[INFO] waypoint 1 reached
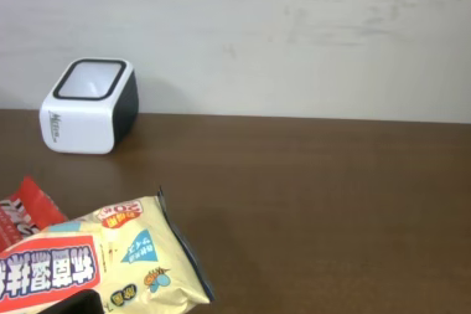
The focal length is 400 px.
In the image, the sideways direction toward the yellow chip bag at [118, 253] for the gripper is left.
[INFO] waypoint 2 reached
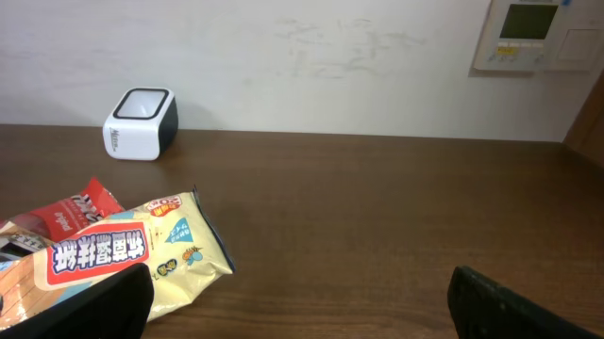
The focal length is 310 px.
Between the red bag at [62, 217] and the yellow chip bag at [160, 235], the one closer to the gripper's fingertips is the yellow chip bag.
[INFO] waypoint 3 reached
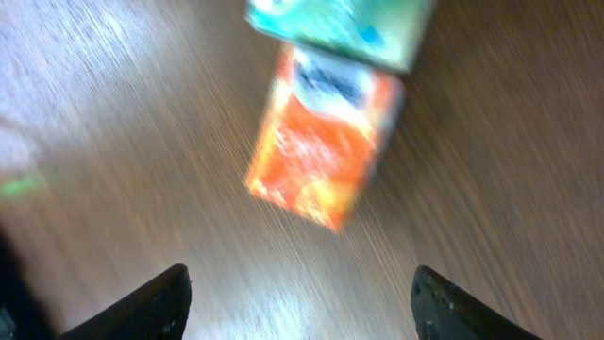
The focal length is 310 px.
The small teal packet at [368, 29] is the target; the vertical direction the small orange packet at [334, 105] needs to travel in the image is up.
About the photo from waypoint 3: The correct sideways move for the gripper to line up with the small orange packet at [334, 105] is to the right.
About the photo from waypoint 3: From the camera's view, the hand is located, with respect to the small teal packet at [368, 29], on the left.
